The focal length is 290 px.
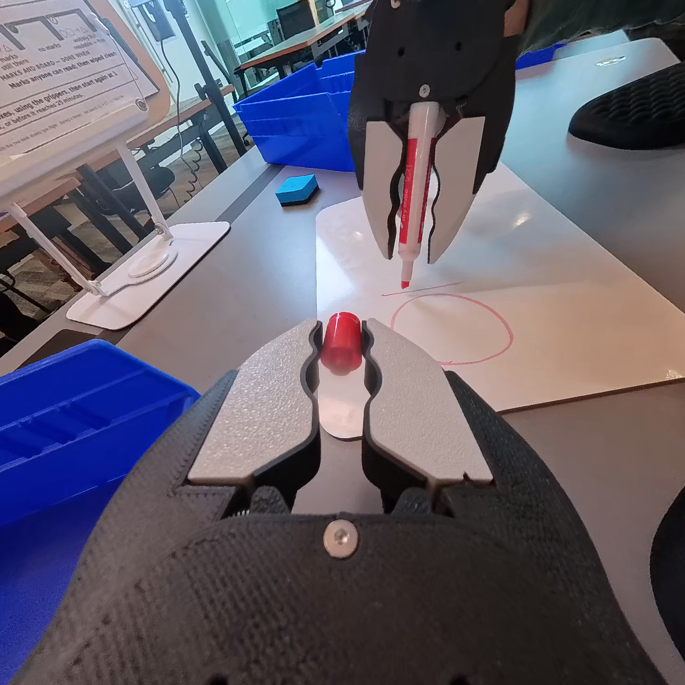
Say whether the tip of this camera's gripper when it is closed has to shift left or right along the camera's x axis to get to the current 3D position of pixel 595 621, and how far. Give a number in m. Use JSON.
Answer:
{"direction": "right", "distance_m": 0.039}

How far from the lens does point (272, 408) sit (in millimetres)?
81

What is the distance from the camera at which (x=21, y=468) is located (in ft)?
0.59

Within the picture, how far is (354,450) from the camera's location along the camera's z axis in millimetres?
177

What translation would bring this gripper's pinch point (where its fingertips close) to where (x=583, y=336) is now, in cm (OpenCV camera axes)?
(15.2, 0.5, 3.6)

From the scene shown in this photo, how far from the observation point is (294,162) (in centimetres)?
53.5

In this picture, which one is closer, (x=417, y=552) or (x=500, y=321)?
(x=417, y=552)

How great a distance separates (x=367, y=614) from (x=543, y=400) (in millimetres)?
165

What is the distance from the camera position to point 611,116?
304 mm

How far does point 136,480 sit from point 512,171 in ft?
1.35

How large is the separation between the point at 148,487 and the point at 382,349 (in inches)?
3.01

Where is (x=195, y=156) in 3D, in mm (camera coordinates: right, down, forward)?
(-1994, -2532, 3903)

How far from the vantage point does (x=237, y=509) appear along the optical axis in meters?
0.06

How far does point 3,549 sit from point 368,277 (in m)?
0.34

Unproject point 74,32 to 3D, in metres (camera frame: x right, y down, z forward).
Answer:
(-0.282, -0.325, 0.301)

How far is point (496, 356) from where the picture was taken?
0.618 ft

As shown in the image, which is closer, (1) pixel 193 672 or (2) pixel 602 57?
(1) pixel 193 672

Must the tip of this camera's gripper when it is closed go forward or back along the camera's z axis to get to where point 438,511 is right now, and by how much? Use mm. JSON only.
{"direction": "back", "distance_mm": 80}

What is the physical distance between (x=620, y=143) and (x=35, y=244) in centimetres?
177.3

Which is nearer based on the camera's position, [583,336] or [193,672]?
[193,672]

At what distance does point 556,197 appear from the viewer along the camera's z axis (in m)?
0.27

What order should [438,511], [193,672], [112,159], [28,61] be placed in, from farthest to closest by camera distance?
1. [112,159]
2. [28,61]
3. [438,511]
4. [193,672]

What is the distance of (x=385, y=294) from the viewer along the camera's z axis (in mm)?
255

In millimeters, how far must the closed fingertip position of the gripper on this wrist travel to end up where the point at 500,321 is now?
128

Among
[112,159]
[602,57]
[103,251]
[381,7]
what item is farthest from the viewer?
[103,251]

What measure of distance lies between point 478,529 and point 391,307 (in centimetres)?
19.9

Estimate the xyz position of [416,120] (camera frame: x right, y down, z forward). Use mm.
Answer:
(45, -136, 176)
